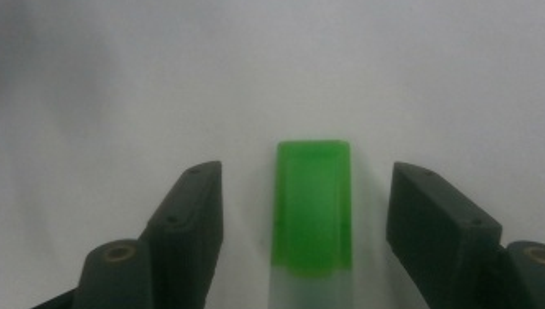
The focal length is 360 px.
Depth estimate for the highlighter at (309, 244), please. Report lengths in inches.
4.3 in
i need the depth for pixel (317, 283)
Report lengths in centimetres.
10.6 cm
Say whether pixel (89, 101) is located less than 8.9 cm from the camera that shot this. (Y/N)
N
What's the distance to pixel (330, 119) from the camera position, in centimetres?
13.4 cm
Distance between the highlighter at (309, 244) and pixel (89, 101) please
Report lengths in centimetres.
11.4 cm
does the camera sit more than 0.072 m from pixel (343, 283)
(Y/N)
Y
